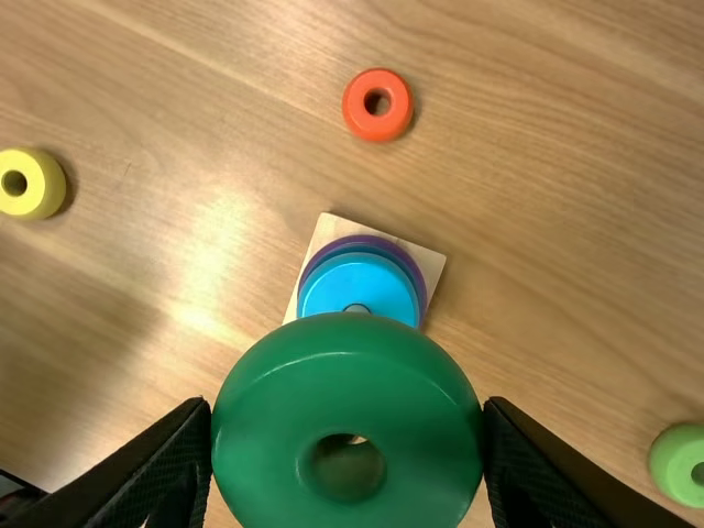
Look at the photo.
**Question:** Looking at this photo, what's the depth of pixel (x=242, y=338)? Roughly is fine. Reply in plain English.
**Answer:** Around 30 centimeters.

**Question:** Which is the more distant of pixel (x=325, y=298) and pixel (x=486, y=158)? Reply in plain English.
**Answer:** Pixel (x=486, y=158) is farther.

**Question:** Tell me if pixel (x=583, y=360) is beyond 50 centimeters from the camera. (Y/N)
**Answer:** N

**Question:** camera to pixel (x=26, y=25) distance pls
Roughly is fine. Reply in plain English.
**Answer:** Looks like 28 centimeters.

